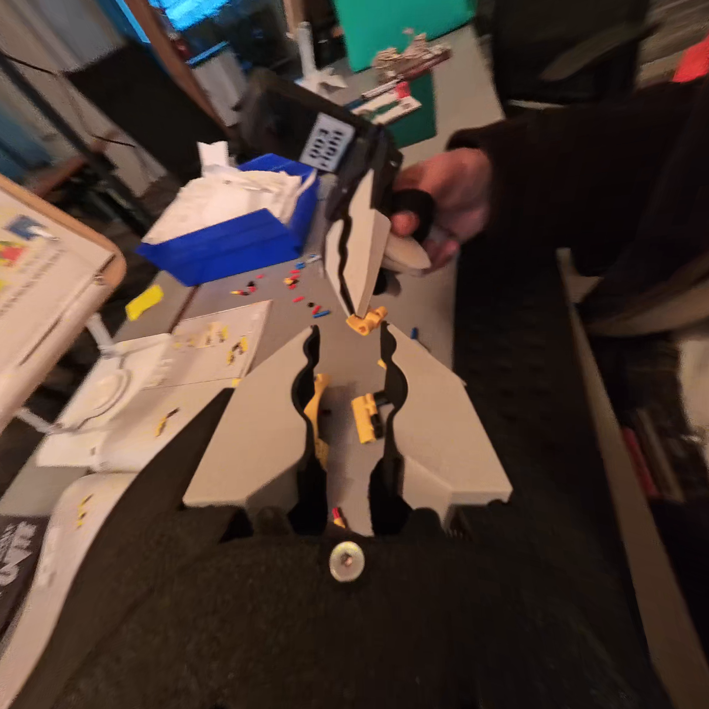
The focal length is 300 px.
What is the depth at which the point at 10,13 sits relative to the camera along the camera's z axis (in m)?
2.943

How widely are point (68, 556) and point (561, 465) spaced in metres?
0.475

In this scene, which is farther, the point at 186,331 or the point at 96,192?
the point at 96,192

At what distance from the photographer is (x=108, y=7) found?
3874 millimetres

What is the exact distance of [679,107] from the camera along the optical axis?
0.216 metres

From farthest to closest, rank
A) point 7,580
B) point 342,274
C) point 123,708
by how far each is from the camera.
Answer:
point 7,580 → point 342,274 → point 123,708

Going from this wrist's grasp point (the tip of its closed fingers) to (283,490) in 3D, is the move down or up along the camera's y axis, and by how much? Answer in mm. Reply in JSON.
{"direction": "down", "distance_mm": 45}

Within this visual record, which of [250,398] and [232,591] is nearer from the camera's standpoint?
[232,591]

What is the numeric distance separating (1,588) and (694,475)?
0.644m

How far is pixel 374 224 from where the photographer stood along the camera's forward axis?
174mm

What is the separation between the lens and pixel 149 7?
286.0cm

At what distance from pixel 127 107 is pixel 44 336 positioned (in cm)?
115.9

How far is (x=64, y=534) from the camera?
322mm

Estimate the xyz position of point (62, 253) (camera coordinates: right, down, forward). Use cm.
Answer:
(-38.2, -13.2, 38.9)

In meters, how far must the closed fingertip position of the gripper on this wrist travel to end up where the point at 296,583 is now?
0.117

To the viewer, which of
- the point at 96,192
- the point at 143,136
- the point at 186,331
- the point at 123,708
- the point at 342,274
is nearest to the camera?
the point at 123,708

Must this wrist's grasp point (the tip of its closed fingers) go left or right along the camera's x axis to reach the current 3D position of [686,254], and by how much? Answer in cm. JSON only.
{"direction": "right", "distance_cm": 22.5}

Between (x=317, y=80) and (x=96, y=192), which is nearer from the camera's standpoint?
(x=317, y=80)

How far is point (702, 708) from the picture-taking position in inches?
5.79

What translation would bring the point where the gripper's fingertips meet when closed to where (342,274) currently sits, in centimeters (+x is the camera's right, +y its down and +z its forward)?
(-0.8, -3.7, 4.1)

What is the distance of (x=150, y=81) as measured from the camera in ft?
3.735

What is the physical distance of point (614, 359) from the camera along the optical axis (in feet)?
0.959

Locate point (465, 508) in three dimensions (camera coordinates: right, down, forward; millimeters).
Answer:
(23, 32, 62)

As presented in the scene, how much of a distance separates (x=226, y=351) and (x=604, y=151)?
1.520ft

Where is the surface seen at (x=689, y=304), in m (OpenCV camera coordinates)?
(0.241, -0.036, 0.214)

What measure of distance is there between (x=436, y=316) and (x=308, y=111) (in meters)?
0.223

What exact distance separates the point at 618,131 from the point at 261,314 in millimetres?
431
